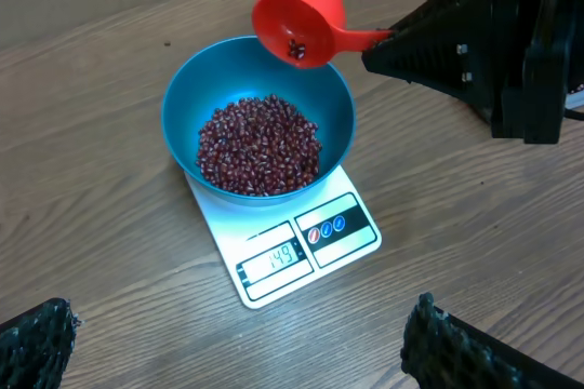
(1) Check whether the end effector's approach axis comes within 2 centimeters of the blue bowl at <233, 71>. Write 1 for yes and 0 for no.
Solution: 0
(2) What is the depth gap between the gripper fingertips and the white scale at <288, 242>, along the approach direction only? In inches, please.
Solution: 8.6 inches
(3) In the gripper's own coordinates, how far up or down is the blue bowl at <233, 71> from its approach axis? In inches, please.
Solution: 1.1 inches up
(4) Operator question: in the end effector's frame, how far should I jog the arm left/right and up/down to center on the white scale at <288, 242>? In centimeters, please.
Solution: 4.2 centimeters right and 12.1 centimeters down
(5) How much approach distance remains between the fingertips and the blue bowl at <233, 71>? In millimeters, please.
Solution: 307 millimeters
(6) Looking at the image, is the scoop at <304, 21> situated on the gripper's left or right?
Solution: right
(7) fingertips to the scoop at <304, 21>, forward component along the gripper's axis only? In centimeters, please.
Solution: 18.7 centimeters
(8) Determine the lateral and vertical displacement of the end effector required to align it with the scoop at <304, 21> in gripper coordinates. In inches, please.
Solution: 1.5 inches right and 2.9 inches up
